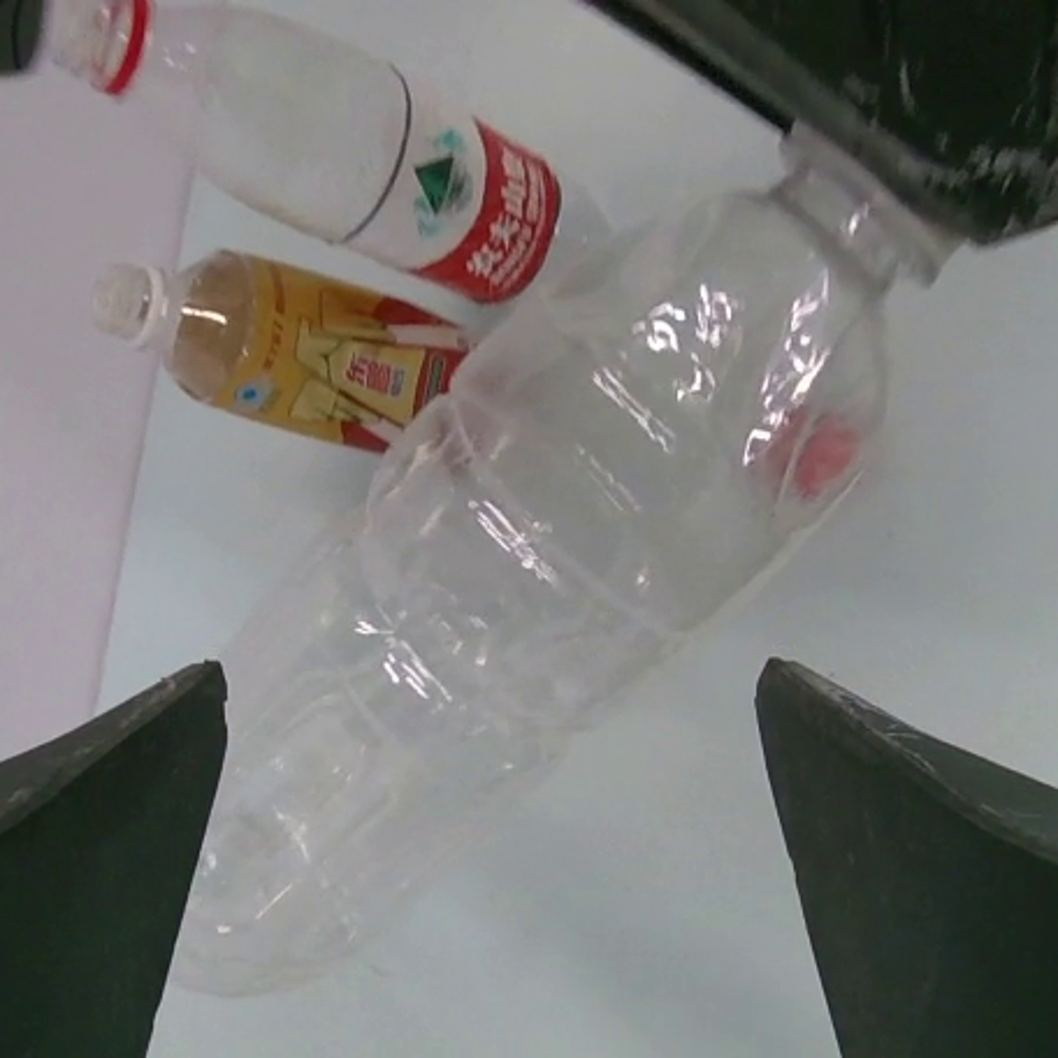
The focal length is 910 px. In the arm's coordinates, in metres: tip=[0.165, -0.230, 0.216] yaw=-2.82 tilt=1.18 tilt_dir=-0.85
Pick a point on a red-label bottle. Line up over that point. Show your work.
Red-label bottle: pixel (428, 175)
Going straight down, the gripper lands at: (933, 677)
Offset right in the image ≈ -0.118 m
Offset up in the image ≈ 0.177 m
Image right, in the arm's axes = (cos(yaw), sin(yaw)) = (cos(-2.82), sin(-2.82)) = (-0.949, -0.316)
Image up, in the arm's axes = (-sin(yaw), cos(yaw)) = (0.316, -0.949)
Move = offset right × image right + offset up × image up = -0.118 × (-0.949, -0.316) + 0.177 × (0.316, -0.949) = (0.168, -0.131) m
New position = tip + move = (0.165, -0.230) + (0.168, -0.131) = (0.333, -0.361) m
Distance to move = √(0.168² + (-0.131)²) = 0.213 m
Lined up before moving (within 0.02 m)? 0.213 ≥ 0.02, so no
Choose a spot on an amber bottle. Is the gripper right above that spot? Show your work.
Amber bottle: pixel (300, 349)
Going straight down, the gripper lands at: (933, 677)
Offset right in the image ≈ -0.195 m
Offset up in the image ≈ 0.134 m
Image right, in the arm's axes = (cos(yaw), sin(yaw)) = (cos(-2.82), sin(-2.82)) = (-0.949, -0.316)
Image up, in the arm's axes = (-sin(yaw), cos(yaw)) = (0.316, -0.949)
Move = offset right × image right + offset up × image up = -0.195 × (-0.949, -0.316) + 0.134 × (0.316, -0.949) = (0.227, -0.066) m
New position = tip + move = (0.165, -0.230) + (0.227, -0.066) = (0.392, -0.296) m
Distance to move = √(0.227² + (-0.066)²) = 0.236 m
Lined up (within 0.02 m)? 0.236 ≥ 0.02, so no
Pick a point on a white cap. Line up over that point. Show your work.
White cap: pixel (126, 295)
Going straight down, the gripper lands at: (933, 677)
Offset right in the image ≈ -0.217 m
Offset up in the image ≈ 0.145 m
Image right, in the arm's axes = (cos(yaw), sin(yaw)) = (cos(-2.82), sin(-2.82)) = (-0.949, -0.316)
Image up, in the arm's axes = (-sin(yaw), cos(yaw)) = (0.316, -0.949)
Move = offset right × image right + offset up × image up = -0.217 × (-0.949, -0.316) + 0.145 × (0.316, -0.949) = (0.252, -0.069) m
New position = tip + move = (0.165, -0.230) + (0.252, -0.069) = (0.417, -0.299) m
Distance to move = √(0.252² + (-0.069)²) = 0.261 m
Lined up before moving (within 0.02 m)? 0.261 ≥ 0.02, so no
